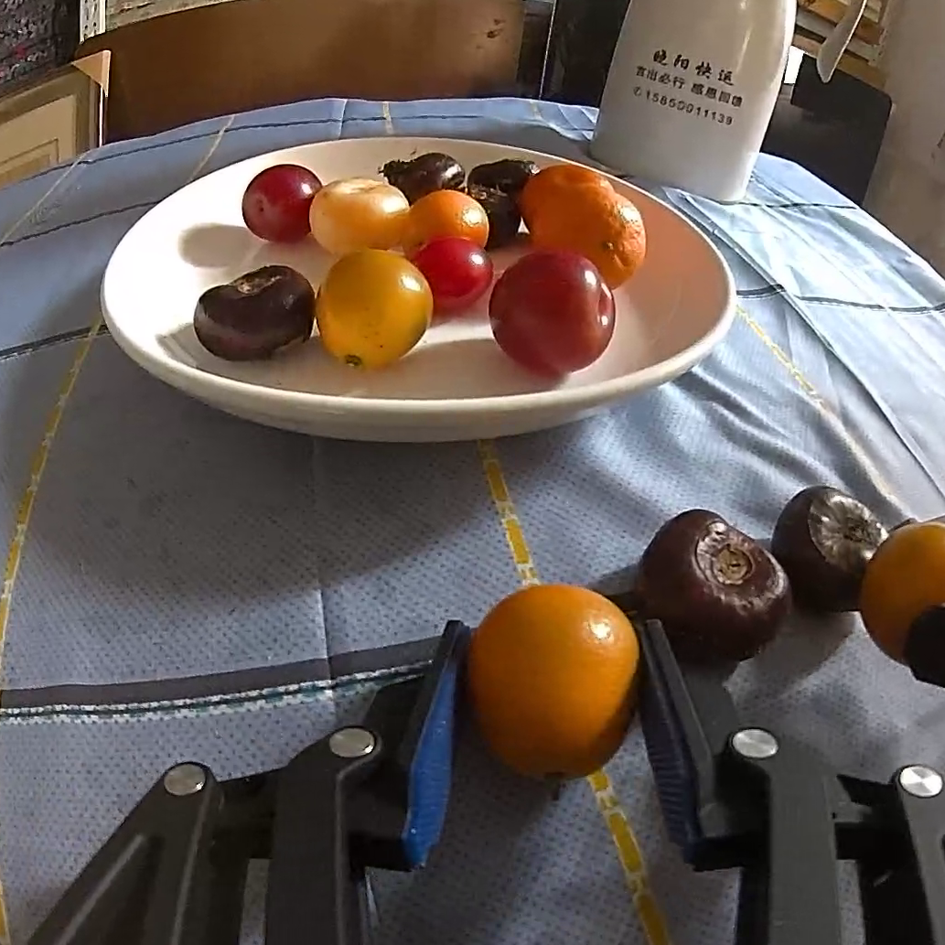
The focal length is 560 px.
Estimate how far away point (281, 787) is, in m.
0.065
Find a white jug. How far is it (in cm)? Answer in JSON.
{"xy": [698, 64], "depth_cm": 30.6}
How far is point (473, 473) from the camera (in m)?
0.164
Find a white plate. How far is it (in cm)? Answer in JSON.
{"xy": [155, 263], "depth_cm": 17.3}
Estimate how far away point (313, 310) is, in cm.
16.3
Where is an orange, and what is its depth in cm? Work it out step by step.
Position in the image: (556, 655)
Opposite edges: (467, 681), (634, 681)
Span in the image = 634 − 467 = 167 px
Physical span ≈ 3.2 cm
Distance = focal length × physical span ÷ span in the image = 560 × 3.2 ÷ 167 = 10.7 cm
